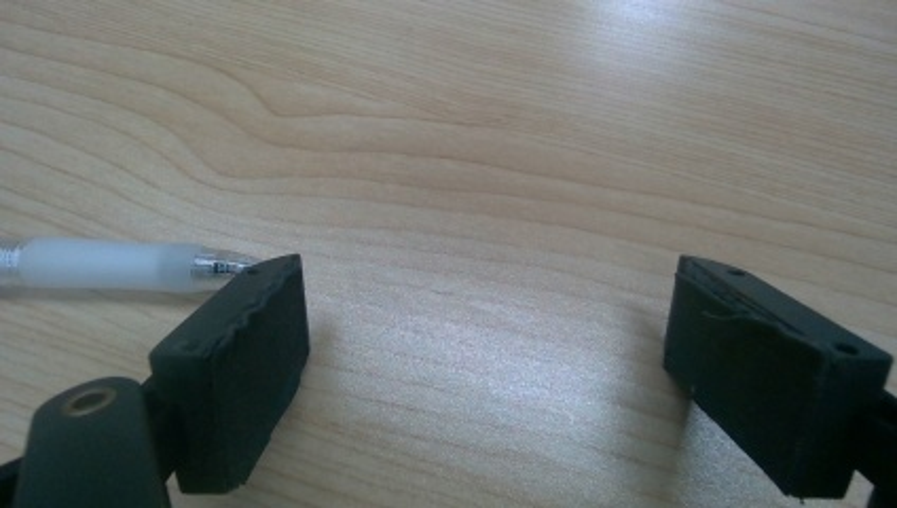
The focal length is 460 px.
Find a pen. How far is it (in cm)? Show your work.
Pixel: (66, 263)
Opposite edges: (127, 287), (129, 241)
Size in the image = sqrt((129 - 127)**2 + (287 - 241)**2) = 46 px
True size ~ 1.1 cm
Depth = focal length * true size / size in the image = 460 * 1.1 / 46 = 11.0 cm
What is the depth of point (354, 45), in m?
0.152
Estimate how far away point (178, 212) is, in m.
0.121
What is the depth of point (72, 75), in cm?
14.6
